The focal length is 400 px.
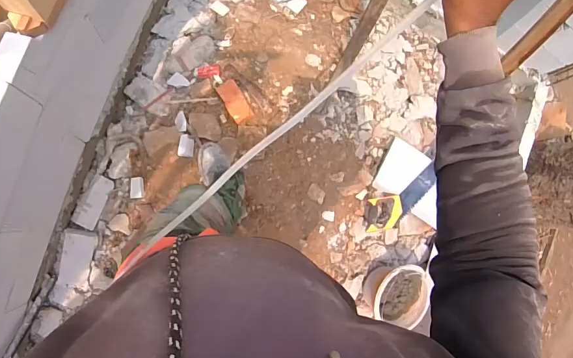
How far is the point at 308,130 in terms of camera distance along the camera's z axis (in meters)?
1.475

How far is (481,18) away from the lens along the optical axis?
306 millimetres

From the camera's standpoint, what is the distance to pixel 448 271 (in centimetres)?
38.7

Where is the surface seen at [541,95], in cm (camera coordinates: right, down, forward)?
(130.0, -40.7, 167.2)

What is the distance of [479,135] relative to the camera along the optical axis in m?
0.343

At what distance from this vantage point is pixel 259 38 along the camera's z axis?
158.2cm

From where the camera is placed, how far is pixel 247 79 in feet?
4.974

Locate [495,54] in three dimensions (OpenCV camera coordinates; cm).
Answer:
(20.2, -11.2, 32.5)

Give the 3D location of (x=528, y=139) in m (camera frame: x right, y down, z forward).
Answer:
(1.144, -0.185, 1.614)

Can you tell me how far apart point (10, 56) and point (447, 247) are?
2.741 feet

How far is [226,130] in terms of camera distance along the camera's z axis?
1420 mm

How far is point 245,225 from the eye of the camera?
1.400 m

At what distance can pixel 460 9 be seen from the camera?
0.310 m
